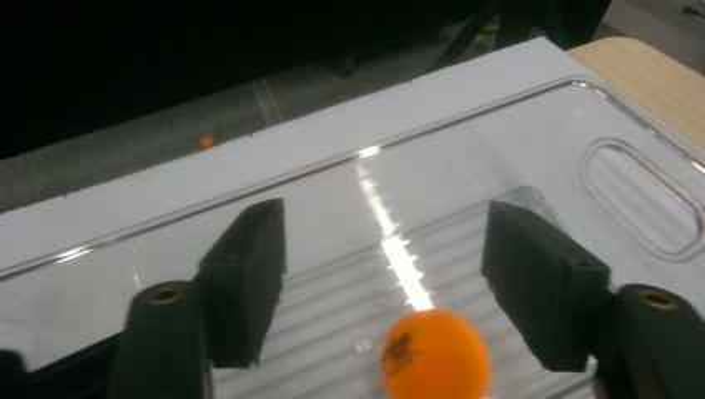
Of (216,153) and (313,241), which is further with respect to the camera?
(216,153)

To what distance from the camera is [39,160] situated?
3.783 feet

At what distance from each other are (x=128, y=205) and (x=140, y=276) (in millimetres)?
55

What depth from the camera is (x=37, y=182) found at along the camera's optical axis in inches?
43.50

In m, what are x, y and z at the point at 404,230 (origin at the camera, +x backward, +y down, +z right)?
(-0.198, 0.017, 0.029)

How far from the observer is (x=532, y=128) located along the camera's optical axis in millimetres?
235

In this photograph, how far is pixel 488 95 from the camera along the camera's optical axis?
0.26m

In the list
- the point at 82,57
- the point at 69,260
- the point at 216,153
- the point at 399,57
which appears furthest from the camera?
the point at 399,57

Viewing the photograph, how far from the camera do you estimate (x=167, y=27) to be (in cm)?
81.5

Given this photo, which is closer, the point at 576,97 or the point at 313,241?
the point at 313,241

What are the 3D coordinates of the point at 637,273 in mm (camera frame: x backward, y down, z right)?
(-176, 37, 140)

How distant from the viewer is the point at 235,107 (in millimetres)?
1245

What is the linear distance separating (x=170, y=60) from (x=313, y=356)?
942 mm

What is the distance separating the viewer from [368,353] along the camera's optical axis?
0.16 m

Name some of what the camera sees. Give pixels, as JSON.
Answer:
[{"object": "clear plastic tray", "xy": [582, 117]}, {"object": "orange ball", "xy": [433, 353]}]

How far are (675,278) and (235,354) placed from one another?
20.7 centimetres

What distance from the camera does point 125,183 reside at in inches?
9.27

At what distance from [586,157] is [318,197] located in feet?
0.54
